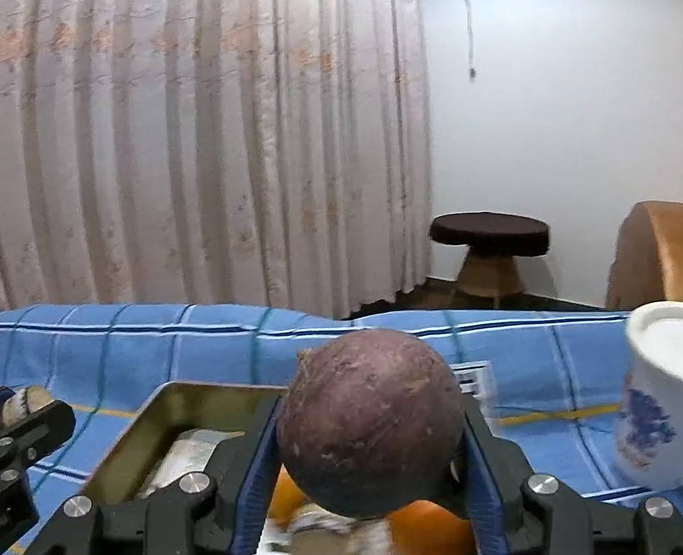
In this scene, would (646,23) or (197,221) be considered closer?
(197,221)

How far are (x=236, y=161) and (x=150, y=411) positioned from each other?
1.191 metres

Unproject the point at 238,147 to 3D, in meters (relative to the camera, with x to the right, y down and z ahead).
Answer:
(-0.348, -0.436, 1.300)

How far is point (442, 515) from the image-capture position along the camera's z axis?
0.153 metres

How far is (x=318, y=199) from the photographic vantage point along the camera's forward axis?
1.715 metres

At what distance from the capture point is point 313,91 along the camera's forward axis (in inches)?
62.30

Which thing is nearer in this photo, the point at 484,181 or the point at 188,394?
the point at 188,394

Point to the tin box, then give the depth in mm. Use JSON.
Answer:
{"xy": [141, 439], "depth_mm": 227}

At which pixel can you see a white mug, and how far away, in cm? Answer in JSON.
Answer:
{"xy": [677, 393], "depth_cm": 15.2}

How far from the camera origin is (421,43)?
7.045 ft

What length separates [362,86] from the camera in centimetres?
185.5

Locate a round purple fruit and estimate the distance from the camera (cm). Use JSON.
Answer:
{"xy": [371, 433], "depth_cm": 7.9}

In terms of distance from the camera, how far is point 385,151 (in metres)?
2.011

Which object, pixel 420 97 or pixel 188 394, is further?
pixel 420 97

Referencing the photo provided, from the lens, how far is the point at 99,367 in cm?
32.2

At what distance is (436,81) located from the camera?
226.1 centimetres

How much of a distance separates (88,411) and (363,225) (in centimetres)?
181.3

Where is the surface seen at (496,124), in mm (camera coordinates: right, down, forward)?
(887, -901, 2144)

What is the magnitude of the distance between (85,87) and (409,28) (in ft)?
5.941

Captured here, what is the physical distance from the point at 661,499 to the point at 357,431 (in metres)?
0.068
